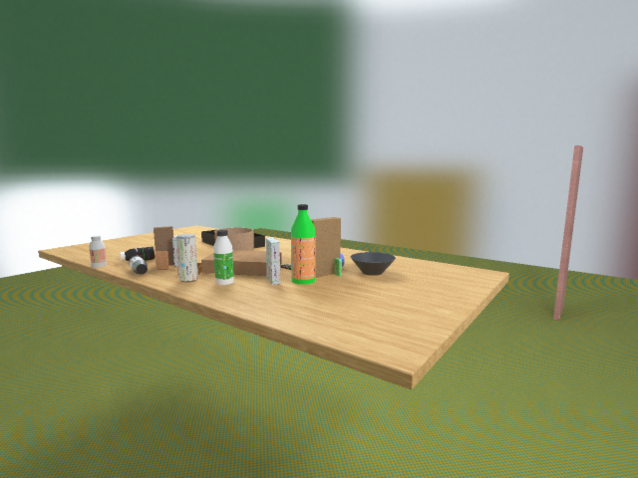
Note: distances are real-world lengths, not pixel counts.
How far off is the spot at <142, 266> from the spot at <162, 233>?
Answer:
around 15cm
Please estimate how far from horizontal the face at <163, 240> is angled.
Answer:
around 90 degrees
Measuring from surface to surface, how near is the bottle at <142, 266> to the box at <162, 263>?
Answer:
around 3cm
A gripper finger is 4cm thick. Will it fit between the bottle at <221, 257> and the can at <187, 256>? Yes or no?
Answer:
yes
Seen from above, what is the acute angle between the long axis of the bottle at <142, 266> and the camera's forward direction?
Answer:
around 34 degrees
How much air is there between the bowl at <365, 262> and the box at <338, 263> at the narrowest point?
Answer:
around 3cm
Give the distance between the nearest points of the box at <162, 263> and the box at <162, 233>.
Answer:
around 3cm
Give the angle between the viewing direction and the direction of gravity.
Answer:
around 79 degrees
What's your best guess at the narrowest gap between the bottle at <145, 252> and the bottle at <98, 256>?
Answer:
around 4cm
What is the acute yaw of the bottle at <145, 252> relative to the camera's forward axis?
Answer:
around 58 degrees
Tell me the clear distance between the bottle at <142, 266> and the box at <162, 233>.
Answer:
around 4cm
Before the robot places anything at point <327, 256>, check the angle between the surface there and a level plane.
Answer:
around 90 degrees
